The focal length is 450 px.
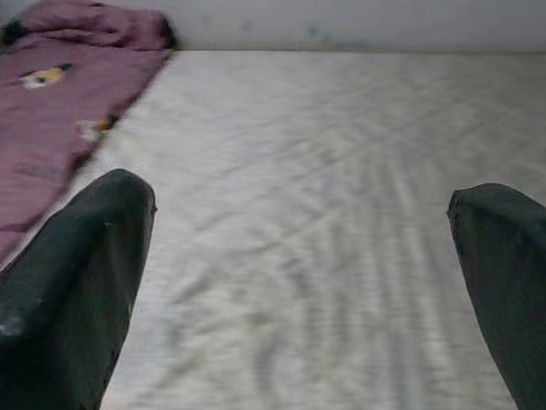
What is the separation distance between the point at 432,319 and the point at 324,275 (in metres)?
0.14

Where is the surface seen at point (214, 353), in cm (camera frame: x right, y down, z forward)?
(-6.6, 16.8, 52.4)

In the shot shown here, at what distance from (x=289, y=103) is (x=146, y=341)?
639 mm

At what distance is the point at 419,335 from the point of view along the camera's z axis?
21.16 inches

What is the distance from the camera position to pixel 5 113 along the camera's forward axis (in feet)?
3.10

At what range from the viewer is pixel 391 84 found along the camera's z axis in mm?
1091

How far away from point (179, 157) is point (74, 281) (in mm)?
802

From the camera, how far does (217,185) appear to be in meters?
0.77

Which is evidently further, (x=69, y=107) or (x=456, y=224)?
(x=69, y=107)

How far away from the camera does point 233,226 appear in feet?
2.27

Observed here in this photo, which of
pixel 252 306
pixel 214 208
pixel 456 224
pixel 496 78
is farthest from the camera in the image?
pixel 496 78

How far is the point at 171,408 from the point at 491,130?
778 mm

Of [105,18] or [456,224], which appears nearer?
[456,224]

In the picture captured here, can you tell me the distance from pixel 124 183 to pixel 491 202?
0.07 metres

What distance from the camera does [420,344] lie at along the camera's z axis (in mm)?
528

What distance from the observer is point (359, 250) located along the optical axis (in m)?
0.65

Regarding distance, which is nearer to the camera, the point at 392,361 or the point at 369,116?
the point at 392,361

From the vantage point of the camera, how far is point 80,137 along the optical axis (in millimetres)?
856

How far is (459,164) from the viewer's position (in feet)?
2.67

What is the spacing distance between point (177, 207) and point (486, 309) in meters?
0.67

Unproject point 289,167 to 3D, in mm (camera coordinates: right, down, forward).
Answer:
(29, -67, 812)

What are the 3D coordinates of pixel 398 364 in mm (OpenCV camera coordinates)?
(137, 174, 509)

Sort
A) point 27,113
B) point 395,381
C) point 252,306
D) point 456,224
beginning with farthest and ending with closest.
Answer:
point 27,113 > point 252,306 > point 395,381 > point 456,224
